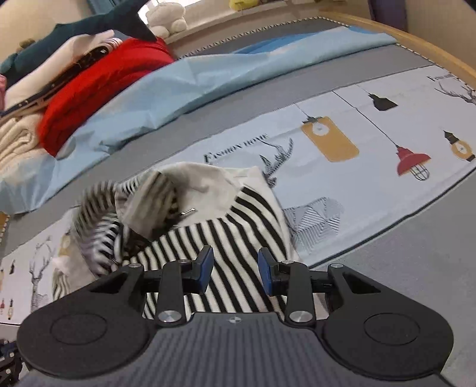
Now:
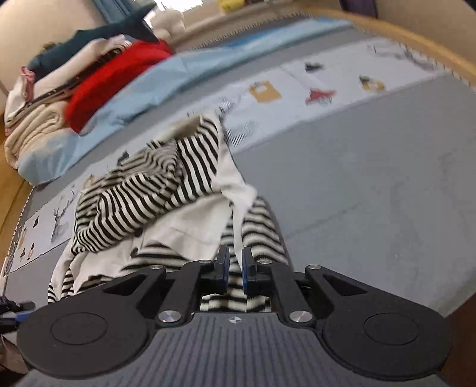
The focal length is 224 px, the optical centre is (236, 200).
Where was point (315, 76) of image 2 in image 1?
[391, 119]
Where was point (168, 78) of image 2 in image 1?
[170, 91]
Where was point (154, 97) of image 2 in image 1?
[150, 117]
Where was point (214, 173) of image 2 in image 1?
hidden
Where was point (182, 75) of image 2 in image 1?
[189, 87]
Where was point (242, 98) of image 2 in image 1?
[294, 143]
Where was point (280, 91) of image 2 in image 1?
[352, 140]
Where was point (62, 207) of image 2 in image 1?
[39, 266]
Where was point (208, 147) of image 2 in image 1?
hidden
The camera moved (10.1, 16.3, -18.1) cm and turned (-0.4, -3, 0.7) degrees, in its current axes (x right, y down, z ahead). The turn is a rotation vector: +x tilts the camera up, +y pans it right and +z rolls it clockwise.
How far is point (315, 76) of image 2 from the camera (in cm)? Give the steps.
Match in image 1: (391, 119)
Lens distortion: too large to triangulate
Estimated depth: about 49.0 cm
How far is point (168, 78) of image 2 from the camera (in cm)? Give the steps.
Match in image 1: (170, 91)
Lens distortion: too large to triangulate
Estimated depth: about 72.9 cm
